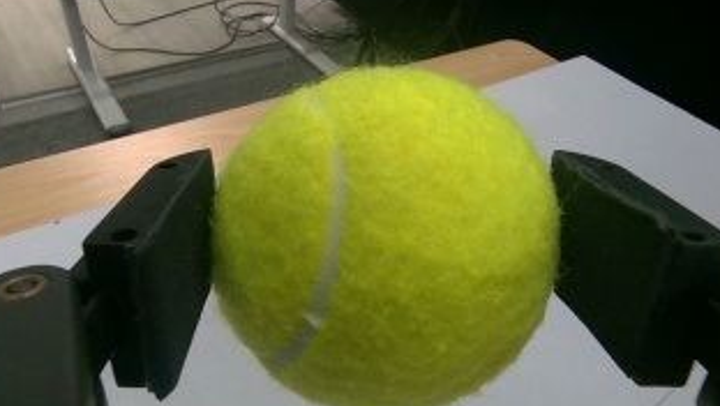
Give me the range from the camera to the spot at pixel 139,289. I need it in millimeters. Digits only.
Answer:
75
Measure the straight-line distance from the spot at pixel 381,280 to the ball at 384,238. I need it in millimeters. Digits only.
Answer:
7
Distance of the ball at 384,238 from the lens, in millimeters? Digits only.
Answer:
81
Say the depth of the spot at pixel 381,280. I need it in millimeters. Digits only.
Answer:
81
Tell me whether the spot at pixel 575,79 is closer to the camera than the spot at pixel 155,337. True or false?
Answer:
false
